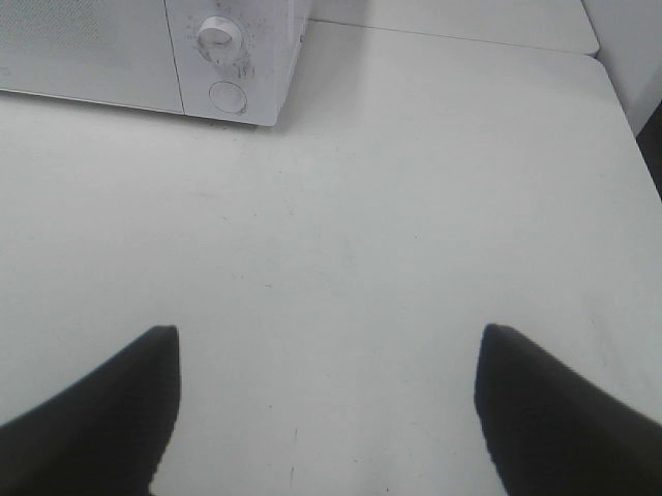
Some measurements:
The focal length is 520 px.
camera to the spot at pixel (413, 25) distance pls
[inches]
27.5 in

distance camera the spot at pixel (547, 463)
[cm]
9.0 cm

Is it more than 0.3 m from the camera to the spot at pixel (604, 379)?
Yep

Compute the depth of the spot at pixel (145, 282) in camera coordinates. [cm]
41.4 cm

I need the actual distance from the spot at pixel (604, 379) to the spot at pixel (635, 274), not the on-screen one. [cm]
11.6 cm

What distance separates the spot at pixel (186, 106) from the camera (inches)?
20.1 in

